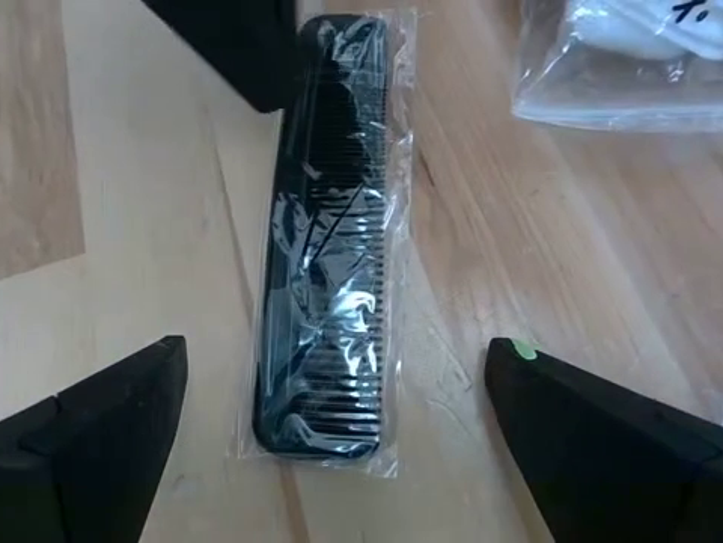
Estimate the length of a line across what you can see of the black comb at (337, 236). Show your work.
True size: about 3.0 cm
Opposite edges: (270, 234), (384, 239)
Apparent size = sqrt((384 - 270)^2 + (239 - 234)^2) = 114 px
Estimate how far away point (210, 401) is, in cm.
11.8
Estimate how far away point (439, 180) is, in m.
0.129
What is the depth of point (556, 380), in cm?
8.3
